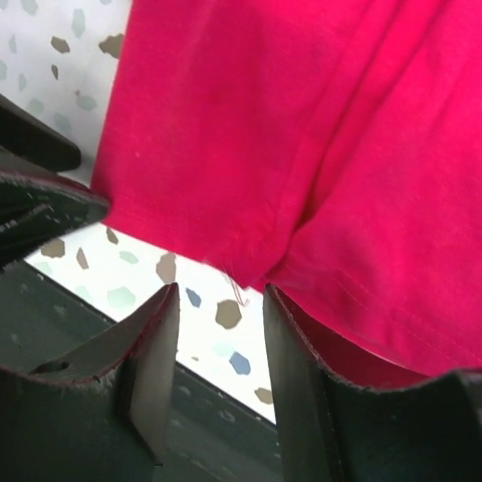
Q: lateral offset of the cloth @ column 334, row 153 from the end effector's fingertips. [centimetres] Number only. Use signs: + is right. 4.5
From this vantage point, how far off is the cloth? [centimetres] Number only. 15.5
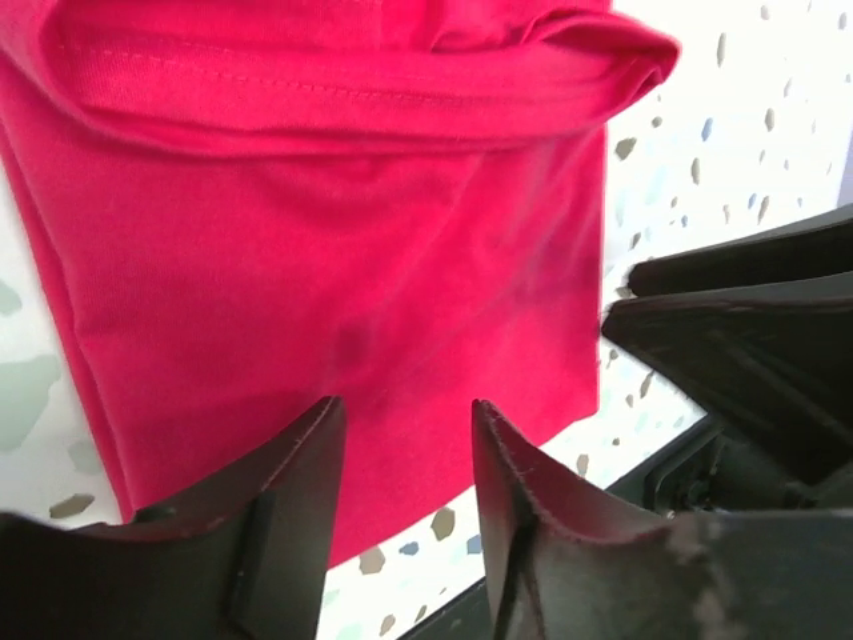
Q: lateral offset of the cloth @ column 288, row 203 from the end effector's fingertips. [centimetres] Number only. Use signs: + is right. -3.4
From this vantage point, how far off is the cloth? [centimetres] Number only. 15.2
